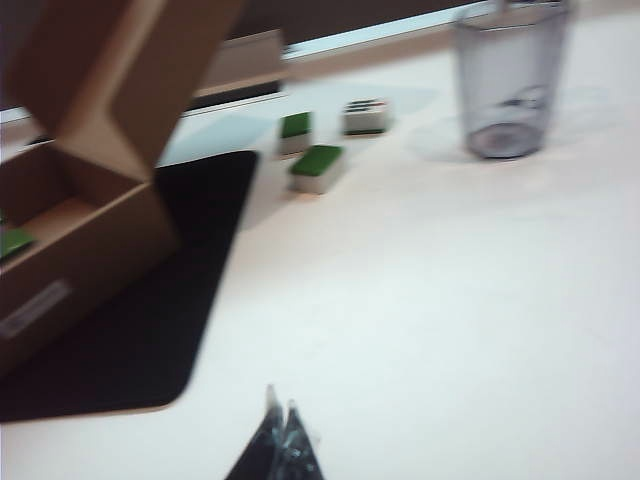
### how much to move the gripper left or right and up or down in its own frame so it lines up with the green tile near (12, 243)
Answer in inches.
left 8.4, down 3.5

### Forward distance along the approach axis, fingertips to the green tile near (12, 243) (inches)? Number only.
8.0

